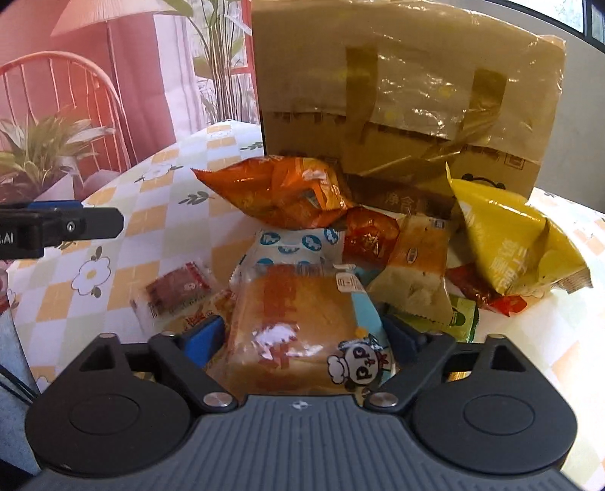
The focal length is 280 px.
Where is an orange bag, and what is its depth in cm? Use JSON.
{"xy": [295, 193], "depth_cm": 20.6}
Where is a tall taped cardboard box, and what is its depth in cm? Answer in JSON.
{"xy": [396, 91], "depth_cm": 20.3}
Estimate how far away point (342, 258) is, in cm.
24.1
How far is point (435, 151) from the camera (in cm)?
21.7
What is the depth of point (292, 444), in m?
0.044
